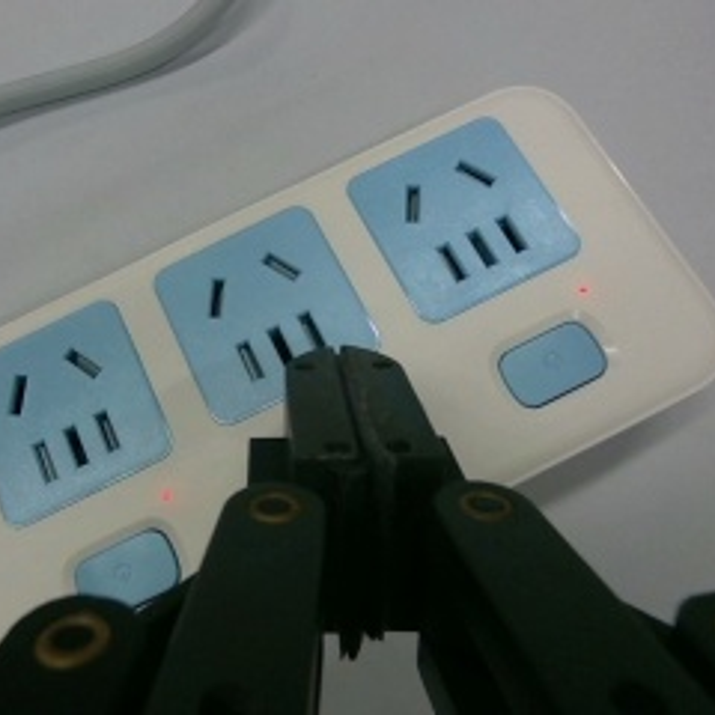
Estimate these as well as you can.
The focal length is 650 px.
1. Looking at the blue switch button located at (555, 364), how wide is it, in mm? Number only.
11
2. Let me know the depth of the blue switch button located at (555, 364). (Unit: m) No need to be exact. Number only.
0.12
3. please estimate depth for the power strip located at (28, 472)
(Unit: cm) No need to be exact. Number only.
12
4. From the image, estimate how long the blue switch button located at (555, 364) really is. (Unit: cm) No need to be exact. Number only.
2
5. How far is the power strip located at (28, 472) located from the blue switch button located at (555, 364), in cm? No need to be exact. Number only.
10
